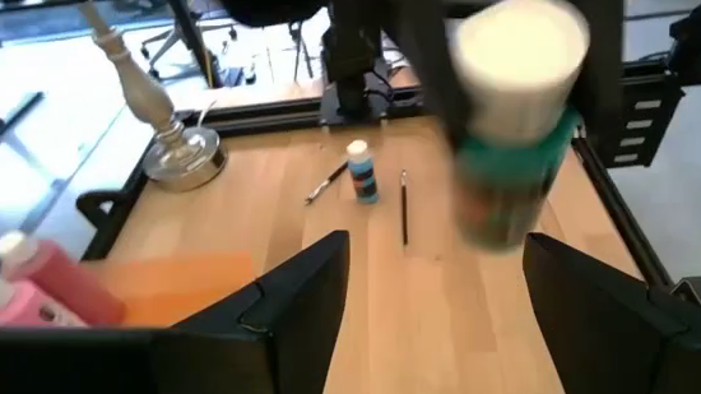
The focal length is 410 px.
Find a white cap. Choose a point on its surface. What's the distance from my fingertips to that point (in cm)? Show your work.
Where the fingertips would meet: pixel (435, 249), depth: about 11.0 cm
White cap: pixel (15, 248), depth: about 40.1 cm
Forward = object depth - fingertip depth = 40.1 - 11.0 = 29.1 cm
Right of the fingertips: about -38.5 cm
Down from the fingertips: about 5.0 cm
Total distance = sqrt(forward^2 + right^2 + down^2) = sqrt(29.1^2 + (-38.5)^2 + 5.0^2) = 48.5 cm
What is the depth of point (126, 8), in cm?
246.9
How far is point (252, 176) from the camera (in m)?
0.685
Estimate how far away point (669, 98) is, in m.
0.747
